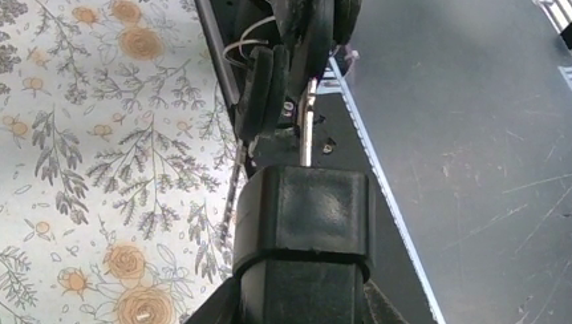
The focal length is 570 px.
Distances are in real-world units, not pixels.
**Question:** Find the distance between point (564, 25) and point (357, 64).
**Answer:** 38.0 centimeters

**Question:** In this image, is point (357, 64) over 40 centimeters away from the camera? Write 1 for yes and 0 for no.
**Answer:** 1

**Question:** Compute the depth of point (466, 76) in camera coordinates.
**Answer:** 67.8 centimeters

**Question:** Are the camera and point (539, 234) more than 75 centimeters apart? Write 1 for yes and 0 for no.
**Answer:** 0

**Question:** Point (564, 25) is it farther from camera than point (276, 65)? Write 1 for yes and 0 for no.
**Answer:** 1

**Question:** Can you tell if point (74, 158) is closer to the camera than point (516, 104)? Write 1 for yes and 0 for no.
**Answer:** 1

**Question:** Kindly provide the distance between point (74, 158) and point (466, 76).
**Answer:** 44.9 centimeters

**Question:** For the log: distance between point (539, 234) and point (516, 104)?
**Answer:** 17.9 centimeters

